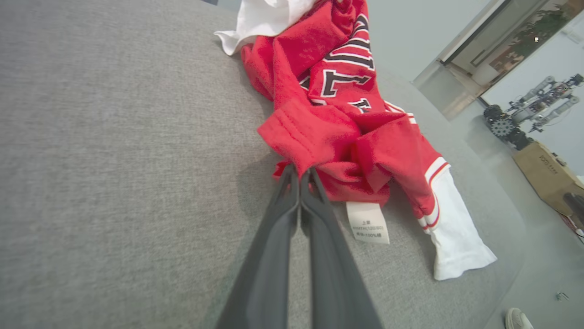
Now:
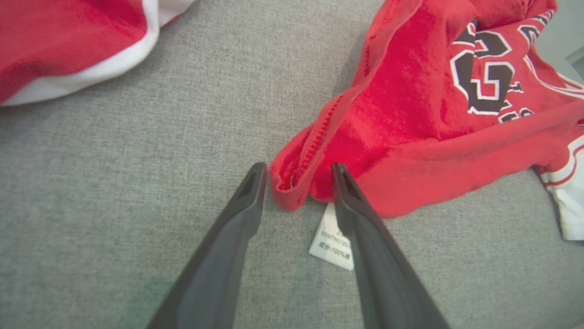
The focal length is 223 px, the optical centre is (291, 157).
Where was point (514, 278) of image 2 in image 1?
out of view
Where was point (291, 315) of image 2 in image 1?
out of view
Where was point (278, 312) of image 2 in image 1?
out of view
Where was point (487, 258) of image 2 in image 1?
out of view
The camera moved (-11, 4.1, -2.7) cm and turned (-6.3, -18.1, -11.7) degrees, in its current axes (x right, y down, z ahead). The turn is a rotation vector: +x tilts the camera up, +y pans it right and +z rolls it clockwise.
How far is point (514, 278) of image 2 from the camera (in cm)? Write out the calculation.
Match in image 1: out of view, so can't triangulate
Depth by eye ≈ 14.2 cm
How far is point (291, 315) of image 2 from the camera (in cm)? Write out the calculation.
Match in image 1: out of view, so can't triangulate
Depth by eye ≈ 9.8 cm
